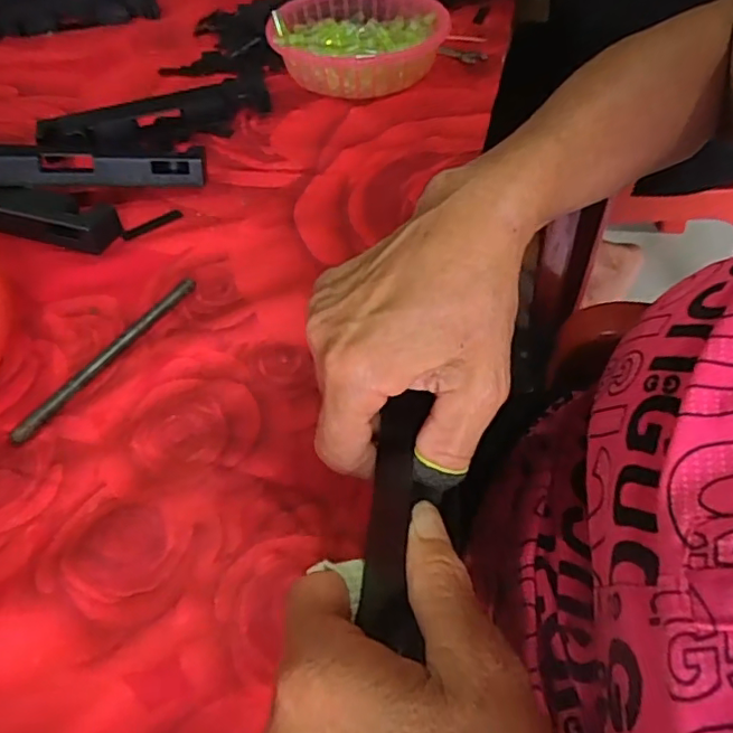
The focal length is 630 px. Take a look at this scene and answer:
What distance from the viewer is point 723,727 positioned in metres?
0.163

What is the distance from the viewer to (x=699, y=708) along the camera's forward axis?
16.8cm

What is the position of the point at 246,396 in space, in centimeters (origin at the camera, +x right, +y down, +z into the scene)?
(-6.7, 1.5, 35.8)

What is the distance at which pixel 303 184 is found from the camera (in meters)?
0.492

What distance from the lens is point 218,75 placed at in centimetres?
61.6

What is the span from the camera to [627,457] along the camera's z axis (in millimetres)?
227

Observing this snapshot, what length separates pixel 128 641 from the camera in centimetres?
27.9

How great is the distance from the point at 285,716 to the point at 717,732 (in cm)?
10.9

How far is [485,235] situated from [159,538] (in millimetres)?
203

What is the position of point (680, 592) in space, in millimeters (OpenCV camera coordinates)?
(87, 61, 182)

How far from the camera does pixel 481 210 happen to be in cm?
25.0

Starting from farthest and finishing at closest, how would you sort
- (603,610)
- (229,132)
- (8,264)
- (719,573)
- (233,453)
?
(229,132) → (8,264) → (233,453) → (603,610) → (719,573)

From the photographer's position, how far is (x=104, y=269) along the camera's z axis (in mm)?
429

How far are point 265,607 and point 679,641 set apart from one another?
0.556 feet

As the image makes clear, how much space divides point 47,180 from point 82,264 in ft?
0.280

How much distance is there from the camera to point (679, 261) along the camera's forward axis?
0.870 m

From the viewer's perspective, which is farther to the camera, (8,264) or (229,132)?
(229,132)

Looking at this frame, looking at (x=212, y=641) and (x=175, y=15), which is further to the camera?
(x=175, y=15)

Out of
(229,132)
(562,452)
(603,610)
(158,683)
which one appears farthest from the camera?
(229,132)

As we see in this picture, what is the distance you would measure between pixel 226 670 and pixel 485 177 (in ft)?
0.753

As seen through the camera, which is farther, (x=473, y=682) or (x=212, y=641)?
(x=212, y=641)

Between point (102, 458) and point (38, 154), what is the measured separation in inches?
10.24

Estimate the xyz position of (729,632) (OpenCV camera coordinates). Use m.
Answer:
(0.093, 0.067, 0.170)
